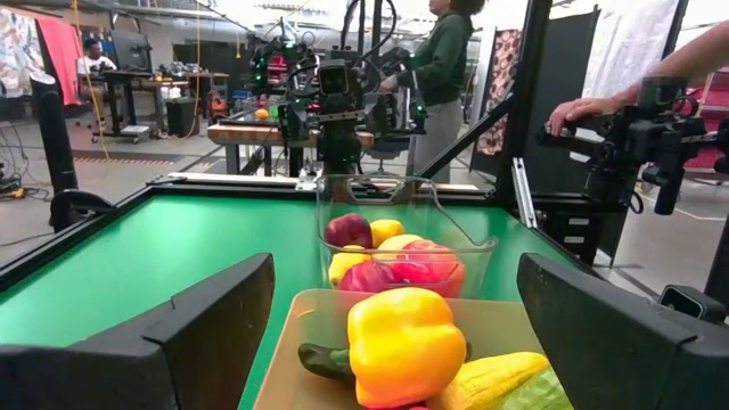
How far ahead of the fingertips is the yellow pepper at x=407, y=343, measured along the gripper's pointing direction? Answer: Around 3.8 inches.
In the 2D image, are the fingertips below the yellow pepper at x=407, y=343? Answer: Nope.
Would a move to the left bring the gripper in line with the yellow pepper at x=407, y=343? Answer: Nope.
